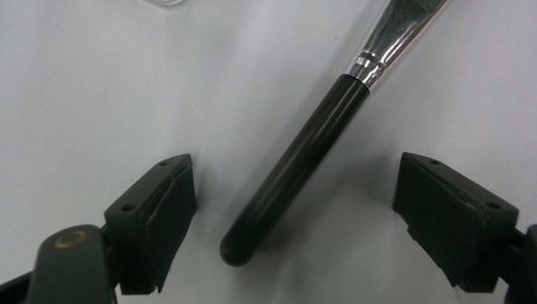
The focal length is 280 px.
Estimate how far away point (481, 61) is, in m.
0.098
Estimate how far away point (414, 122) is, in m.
0.098
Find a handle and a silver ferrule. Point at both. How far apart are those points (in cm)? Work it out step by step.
Handle: pixel (308, 148), depth: about 9.0 cm
Silver ferrule: pixel (407, 15), depth: about 9.3 cm
Offset in the image plane: about 5.7 cm
Depth offset = 9.3 - 9.0 = 0.3 cm
Straight-line distance = sqrt(offset in the image plane^2 + depth offset^2) = sqrt(5.7^2 + 0.3^2) = 5.7 cm
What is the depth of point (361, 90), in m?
0.092
